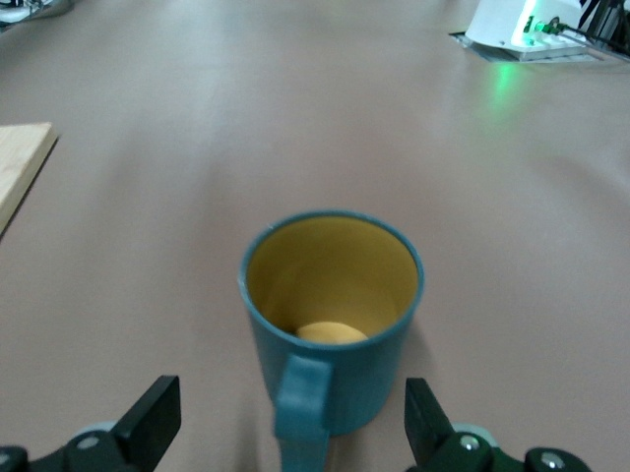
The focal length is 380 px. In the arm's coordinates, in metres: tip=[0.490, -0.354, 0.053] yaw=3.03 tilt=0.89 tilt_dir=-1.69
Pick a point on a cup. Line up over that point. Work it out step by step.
Cup: pixel (334, 315)
Going straight down, the gripper lands at: (294, 384)
Offset right in the image ~ 0.021 m
Offset up in the image ~ 0.072 m
Image right, in the arm's axes = (cos(yaw), sin(yaw)) = (cos(3.03), sin(3.03)) = (-0.994, 0.111)
Image up, in the arm's axes = (-sin(yaw), cos(yaw)) = (-0.111, -0.994)
Move = offset right * image right + offset up * image up = 0.021 * (-0.994, 0.111) + 0.072 * (-0.111, -0.994) = (-0.029, -0.069) m
Target = tip + move = (0.490, -0.354) + (-0.029, -0.069) = (0.461, -0.423) m
Distance to move = sqrt((-0.029)**2 + (-0.069)**2) = 0.075 m
Lined up already (within 0.02 m)? 0.075 >= 0.02, so no
